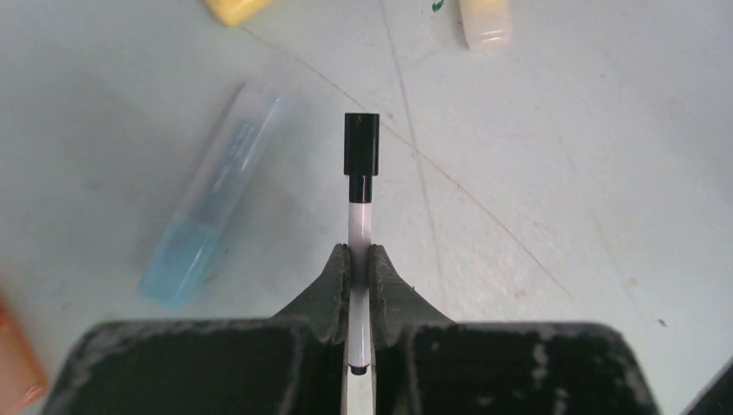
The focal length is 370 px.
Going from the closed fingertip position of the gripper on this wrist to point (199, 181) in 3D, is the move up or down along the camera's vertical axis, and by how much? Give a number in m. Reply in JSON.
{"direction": "up", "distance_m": 0.031}

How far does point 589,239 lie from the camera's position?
20.0 centimetres

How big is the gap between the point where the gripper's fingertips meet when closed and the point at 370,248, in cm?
1.4

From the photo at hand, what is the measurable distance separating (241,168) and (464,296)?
133 millimetres

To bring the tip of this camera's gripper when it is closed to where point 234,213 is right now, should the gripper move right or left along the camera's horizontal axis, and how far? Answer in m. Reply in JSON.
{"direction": "left", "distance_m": 0.068}

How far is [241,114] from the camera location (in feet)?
0.59

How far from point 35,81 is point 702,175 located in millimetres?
356

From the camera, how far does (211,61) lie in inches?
7.50

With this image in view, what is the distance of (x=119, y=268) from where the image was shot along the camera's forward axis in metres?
0.19

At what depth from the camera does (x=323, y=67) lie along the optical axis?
19.2cm

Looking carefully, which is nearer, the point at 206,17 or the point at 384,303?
the point at 384,303

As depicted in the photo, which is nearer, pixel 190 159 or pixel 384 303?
pixel 384 303

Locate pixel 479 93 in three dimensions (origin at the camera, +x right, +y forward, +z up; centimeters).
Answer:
(5.8, 19.5, 6.1)

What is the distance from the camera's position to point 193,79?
0.19 metres

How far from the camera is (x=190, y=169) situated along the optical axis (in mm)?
192

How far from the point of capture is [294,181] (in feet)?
0.64

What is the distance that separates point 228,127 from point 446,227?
12.2cm

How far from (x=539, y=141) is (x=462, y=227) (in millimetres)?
62

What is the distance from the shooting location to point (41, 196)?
7.47 inches

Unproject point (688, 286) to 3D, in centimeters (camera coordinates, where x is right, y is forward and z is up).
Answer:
(17.7, 20.3, -4.3)

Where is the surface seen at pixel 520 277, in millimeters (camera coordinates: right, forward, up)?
(82, 199, -37)

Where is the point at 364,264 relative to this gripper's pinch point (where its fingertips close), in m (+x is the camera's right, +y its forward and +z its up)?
(0.000, -0.030, 0.000)

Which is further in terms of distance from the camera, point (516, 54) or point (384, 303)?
point (516, 54)

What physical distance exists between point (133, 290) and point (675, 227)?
29.3 cm

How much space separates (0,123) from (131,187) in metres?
0.07
